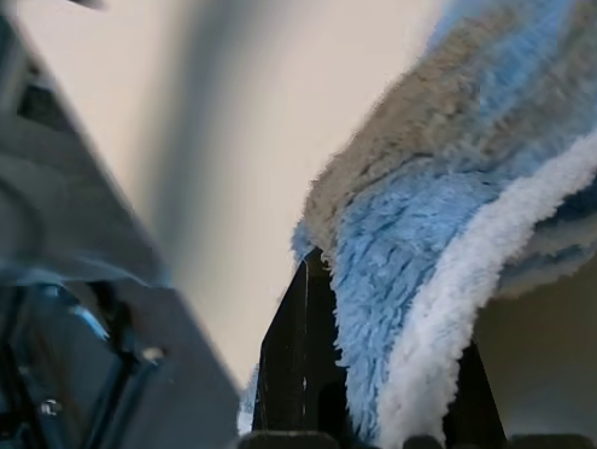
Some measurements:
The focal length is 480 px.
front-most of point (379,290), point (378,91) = point (379,290)
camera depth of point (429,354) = 7.2 centimeters
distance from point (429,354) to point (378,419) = 1.3 centimeters
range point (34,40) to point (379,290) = 48.9 centimeters
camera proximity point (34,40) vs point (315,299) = point (315,299)
